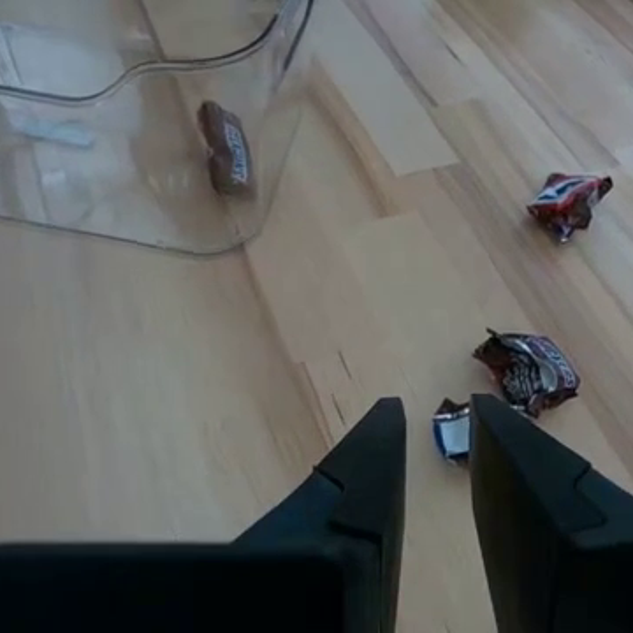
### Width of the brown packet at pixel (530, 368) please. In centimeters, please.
2.9

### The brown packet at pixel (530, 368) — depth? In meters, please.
0.230

